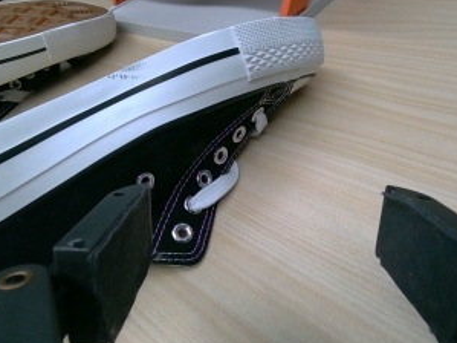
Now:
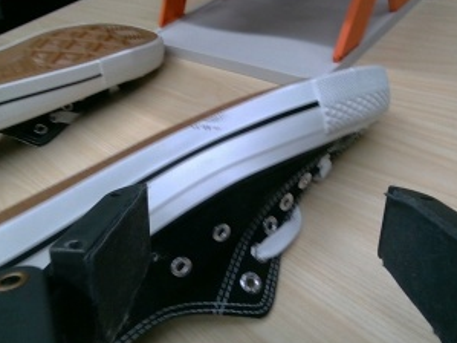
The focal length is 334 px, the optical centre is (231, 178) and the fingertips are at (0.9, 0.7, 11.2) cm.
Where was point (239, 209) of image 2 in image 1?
[162, 157]
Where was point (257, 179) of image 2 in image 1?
[181, 129]
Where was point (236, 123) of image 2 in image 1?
[153, 71]
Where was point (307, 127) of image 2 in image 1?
[228, 74]
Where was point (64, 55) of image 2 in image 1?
[5, 30]
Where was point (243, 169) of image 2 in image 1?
[162, 116]
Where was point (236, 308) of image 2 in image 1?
[166, 256]
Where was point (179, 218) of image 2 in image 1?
[93, 164]
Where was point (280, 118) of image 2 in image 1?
[199, 66]
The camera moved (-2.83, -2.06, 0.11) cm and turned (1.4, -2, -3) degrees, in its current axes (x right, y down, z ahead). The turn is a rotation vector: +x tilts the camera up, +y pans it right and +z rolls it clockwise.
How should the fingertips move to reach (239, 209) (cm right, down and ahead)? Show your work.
Same point in image 1: (162, 157)
Lens distortion: small
Corrected for the turn = (162, 157) rotated by (-1.4, 2, 3) degrees = (175, 162)
Disparity in x = 175 - 239 = -64 px
Pixels from centre = 175 - 231 = -56 px
Depth = (focal length * move right - pixels from centre * move ahead) / disparity = (334 * (-2.83) - (-56) * 0.11) / (-64) = (-945.22 - (-6.16)) / (-64) = -939.06 / (-64) = 14.7 cm
Right of the camera = (x - centre x) * depth / focal length = (239 - 231) * 14.7 / 334 = 0.4 cm
Down from the camera = (y - centre y) * depth / focal length = (209 - 178) * 14.7 / 334 = 1.4 cm
From the fingertips = (right, down, depth) - fingertips = (0.4, 1.4, 14.7) - (0.9, 0.7, 11.2) = (-0.5, 0.7, 3.5) cm
Between the fingers? no
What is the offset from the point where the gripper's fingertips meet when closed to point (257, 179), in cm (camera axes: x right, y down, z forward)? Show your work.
Same point in image 1: (181, 129)
Lens distortion: small
Corrected for the turn = (181, 129) rotated by (-1.4, 2, 3) degrees = (195, 135)
Disparity in x = 195 - 257 = -62 px
Pixels from centre = 195 - 231 = -36 px
Depth = (focal length * move right - pixels from centre * move ahead) / disparity = (334 * (-2.83) - (-36) * 0.11) / (-62) = (-945.22 - (-3.96)) / (-62) = -941.26 / (-62) = 15.2 cm
Right of the camera = (x - centre x) * depth / focal length = (257 - 231) * 15.2 / 334 = 1.2 cm
Down from the camera = (y - centre y) * depth / focal length = (179 - 178) * 15.2 / 334 = 0.0 cm
From the fingertips = (right, down, depth) - fingertips = (1.2, 0.0, 15.2) - (0.9, 0.7, 11.2) = (0.3, -0.7, 4.0) cm
Between the fingers? no
